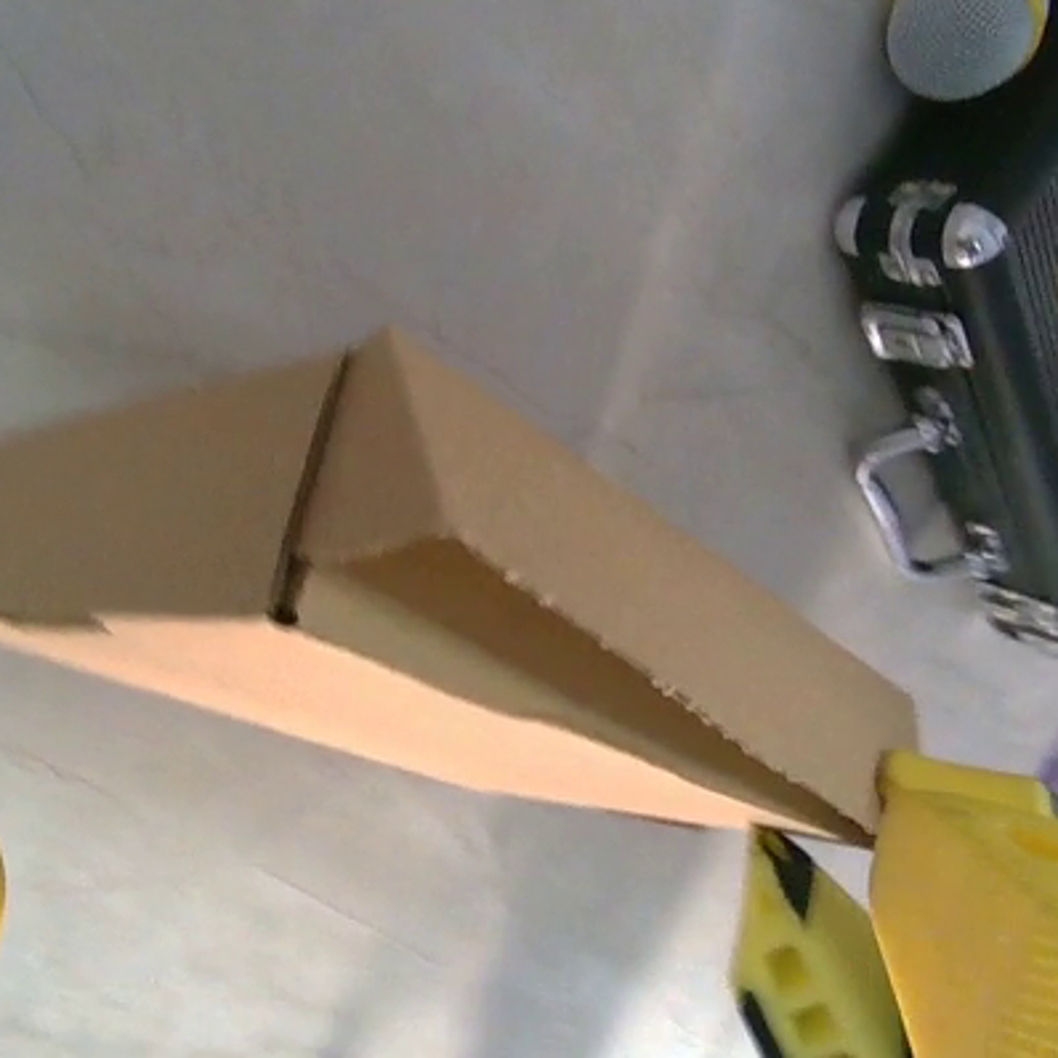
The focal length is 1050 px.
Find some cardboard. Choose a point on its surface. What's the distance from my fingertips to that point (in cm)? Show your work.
Where the fingertips would meet: pixel (437, 850), depth ≈ 9.3 cm
Cardboard: pixel (333, 551), depth ≈ 13.2 cm
Ahead = object depth - fingertip depth = 13.2 - 9.3 = 3.9 cm
Right of the fingertips ≈ -1.3 cm
Down from the fingertips ≈ -2.3 cm
Total distance = sqrt(ahead^2 + right^2 + down^2) = sqrt(3.9^2 + (-1.3)^2 + (-2.3)^2) = 4.7 cm
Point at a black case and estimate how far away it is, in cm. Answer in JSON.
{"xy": [1056, 237], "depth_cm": 37.6}
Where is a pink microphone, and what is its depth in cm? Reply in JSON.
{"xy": [966, 25], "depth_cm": 36.6}
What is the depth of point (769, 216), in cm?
38.4
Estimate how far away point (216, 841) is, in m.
0.312
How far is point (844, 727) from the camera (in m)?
0.219
